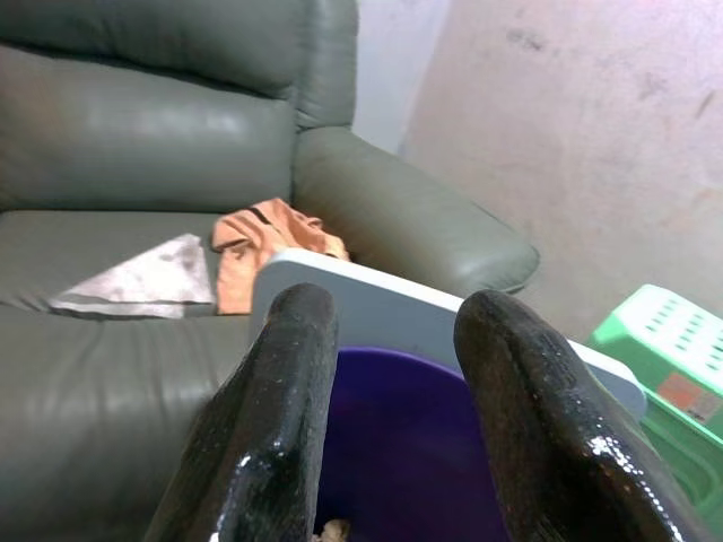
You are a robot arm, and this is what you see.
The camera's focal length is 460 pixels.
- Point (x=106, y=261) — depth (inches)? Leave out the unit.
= 25.5
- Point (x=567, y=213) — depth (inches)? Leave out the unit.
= 40.4
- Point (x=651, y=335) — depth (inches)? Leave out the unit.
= 23.6
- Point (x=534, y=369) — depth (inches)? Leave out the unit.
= 2.7
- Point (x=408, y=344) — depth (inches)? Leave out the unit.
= 16.5
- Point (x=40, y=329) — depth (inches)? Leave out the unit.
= 19.8
